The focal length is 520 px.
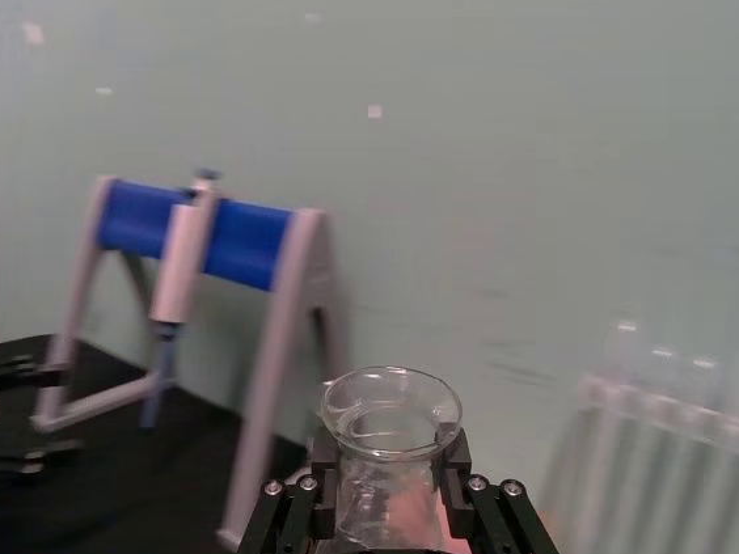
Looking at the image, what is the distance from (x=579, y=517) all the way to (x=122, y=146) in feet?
2.218

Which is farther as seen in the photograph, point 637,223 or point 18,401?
point 18,401

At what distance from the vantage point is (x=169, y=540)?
0.417 meters

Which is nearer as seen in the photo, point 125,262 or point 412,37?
point 412,37

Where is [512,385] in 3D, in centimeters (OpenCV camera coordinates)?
(12.2, 9.2, 43.7)

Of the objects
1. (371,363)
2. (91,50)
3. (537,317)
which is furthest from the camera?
(91,50)

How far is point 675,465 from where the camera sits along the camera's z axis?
1.220ft

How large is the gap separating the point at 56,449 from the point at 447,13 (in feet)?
1.444

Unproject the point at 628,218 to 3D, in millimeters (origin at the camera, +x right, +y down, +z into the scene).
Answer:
(186, -42, 370)

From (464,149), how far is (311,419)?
0.332 meters

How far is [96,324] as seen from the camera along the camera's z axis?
783mm

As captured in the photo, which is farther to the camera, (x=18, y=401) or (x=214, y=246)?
(x=18, y=401)

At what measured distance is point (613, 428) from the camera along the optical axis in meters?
0.393

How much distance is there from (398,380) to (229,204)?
334mm

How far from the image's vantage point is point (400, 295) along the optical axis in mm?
485

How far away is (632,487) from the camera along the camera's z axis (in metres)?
0.391

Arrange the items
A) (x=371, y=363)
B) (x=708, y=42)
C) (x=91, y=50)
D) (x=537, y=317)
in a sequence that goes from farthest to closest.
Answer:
(x=91, y=50)
(x=371, y=363)
(x=537, y=317)
(x=708, y=42)

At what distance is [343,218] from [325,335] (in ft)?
0.392

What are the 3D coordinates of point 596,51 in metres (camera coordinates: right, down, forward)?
(0.161, -0.160, 0.366)

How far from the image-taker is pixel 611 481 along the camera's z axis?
399 millimetres

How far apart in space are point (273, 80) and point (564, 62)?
0.288m

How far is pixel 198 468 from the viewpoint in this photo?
51.5 centimetres

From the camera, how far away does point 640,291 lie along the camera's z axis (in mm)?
373
